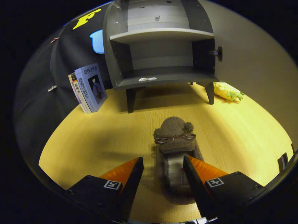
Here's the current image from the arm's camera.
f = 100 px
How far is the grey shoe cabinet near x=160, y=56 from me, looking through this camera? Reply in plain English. From the viewpoint of this photo, the grey shoe cabinet near x=160, y=56 is 18.6 in away.
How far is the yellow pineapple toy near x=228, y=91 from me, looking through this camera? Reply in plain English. From the viewpoint of this photo, the yellow pineapple toy near x=228, y=91 is 13.6 in away.
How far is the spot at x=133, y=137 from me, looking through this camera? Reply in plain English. From the viewpoint of this photo, the spot at x=133, y=137 is 11.0 in away.
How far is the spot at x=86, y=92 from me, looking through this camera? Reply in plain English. From the viewpoint of this photo, the spot at x=86, y=92 is 14.5 in away.
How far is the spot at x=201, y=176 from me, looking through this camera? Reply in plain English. From the viewpoint of this photo, the spot at x=201, y=176 is 2.9 in away.
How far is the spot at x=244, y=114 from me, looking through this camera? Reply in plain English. From the viewpoint of this photo, the spot at x=244, y=114 is 11.2 in away.
